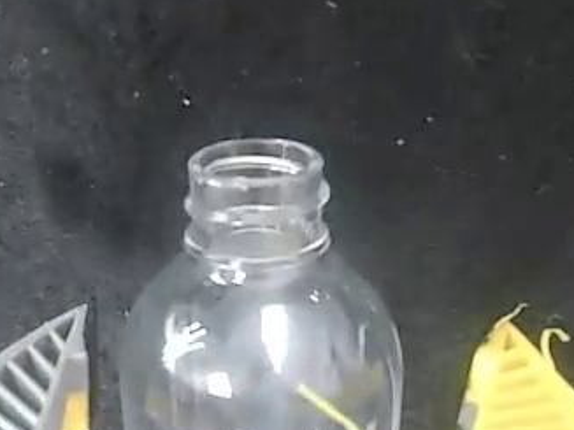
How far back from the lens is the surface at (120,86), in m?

around 0.127m

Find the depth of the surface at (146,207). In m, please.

around 0.134m

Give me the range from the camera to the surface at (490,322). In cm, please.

around 14.3cm

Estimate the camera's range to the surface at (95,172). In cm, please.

around 13.2cm

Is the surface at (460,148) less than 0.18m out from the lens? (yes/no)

yes

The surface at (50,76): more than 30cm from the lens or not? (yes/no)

no

